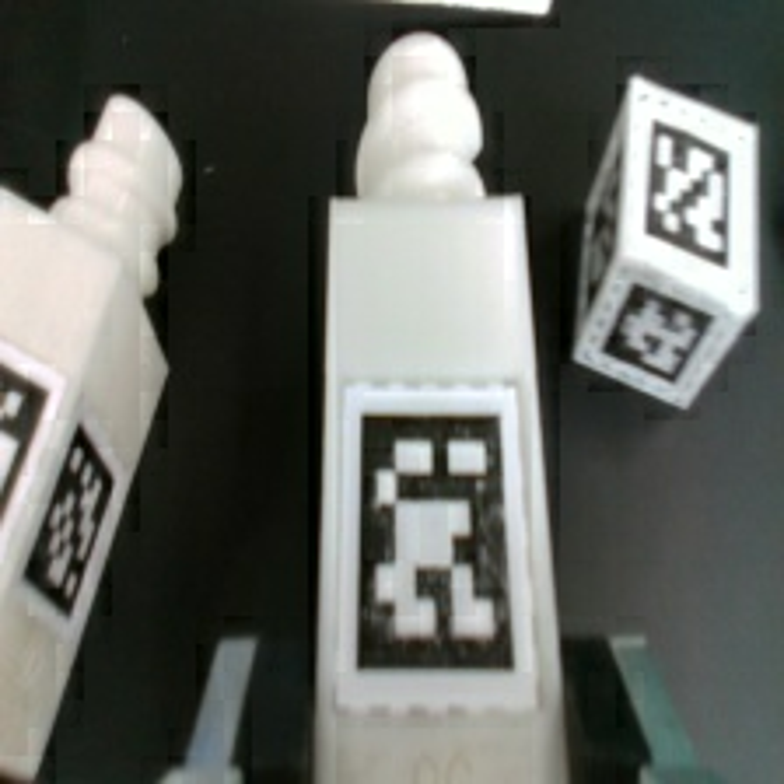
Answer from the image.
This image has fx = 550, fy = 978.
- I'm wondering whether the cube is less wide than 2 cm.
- no
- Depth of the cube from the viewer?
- 12.7 cm
